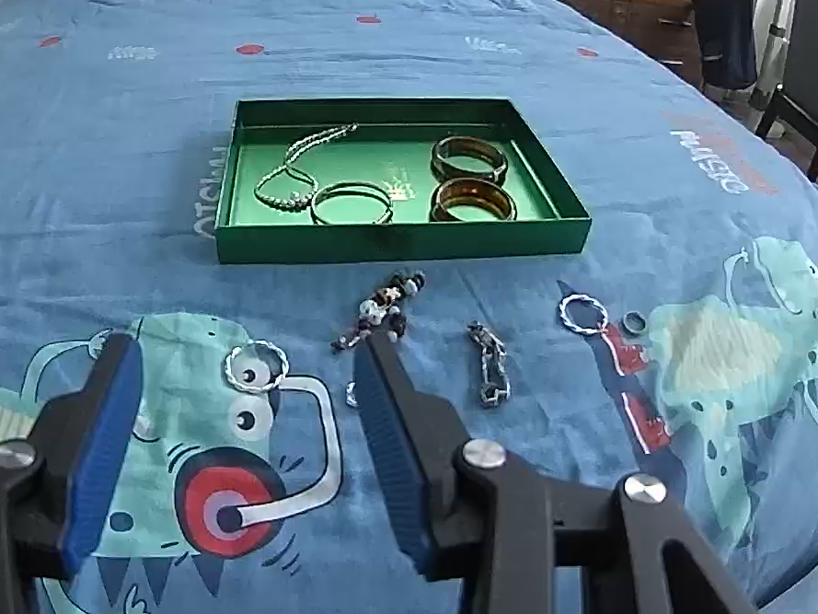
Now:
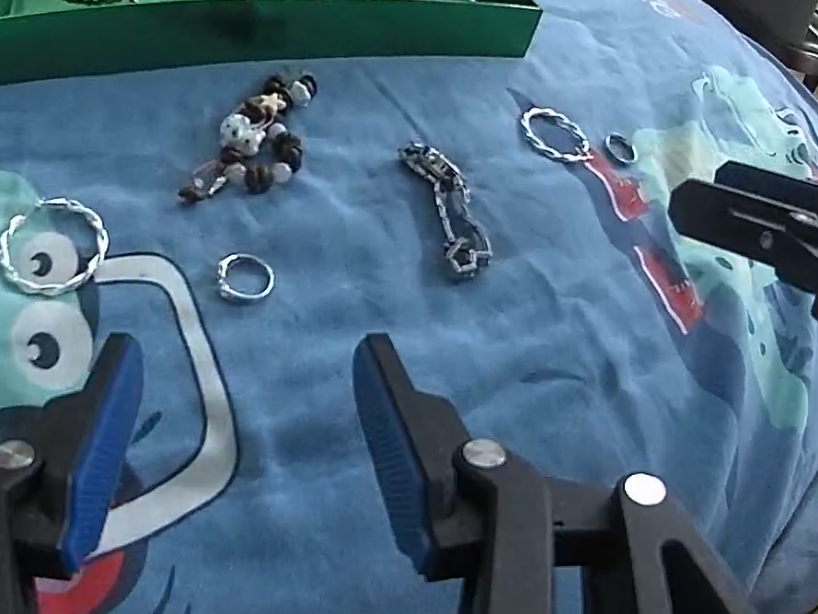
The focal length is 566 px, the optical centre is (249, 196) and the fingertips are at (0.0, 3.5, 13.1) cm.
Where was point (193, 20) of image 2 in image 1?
[351, 233]
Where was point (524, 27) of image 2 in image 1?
[578, 233]
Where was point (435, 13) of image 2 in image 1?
[513, 229]
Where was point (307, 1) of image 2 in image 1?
[425, 226]
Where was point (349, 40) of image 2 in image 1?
[452, 248]
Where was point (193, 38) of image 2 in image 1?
[350, 244]
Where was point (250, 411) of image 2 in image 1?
[351, 463]
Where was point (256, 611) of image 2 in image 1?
[332, 563]
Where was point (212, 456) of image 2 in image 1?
[327, 482]
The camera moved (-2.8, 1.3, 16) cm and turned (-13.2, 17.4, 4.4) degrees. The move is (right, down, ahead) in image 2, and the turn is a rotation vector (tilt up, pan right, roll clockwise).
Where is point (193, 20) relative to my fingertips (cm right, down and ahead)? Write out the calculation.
In image 1: (351, 233)
Lens distortion: too large to triangulate
Depth by eye: about 24.7 cm
Right of the camera: about -2.5 cm
Down from the camera: about -8.0 cm
Offset = (right, down, depth) - fingertips = (-2.5, -8.0, 24.7) - (0.0, 3.5, 13.1) = (-2.5, -11.5, 11.6) cm
Between the fingers? no
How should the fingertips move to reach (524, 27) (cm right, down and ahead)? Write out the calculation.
In image 1: (578, 233)
Lens distortion: too large to triangulate
Depth by eye: about 28.8 cm
Right of the camera: about 15.8 cm
Down from the camera: about -9.8 cm
Offset = (right, down, depth) - fingertips = (15.8, -9.8, 28.8) - (0.0, 3.5, 13.1) = (15.8, -13.3, 15.7) cm
Between the fingers? no
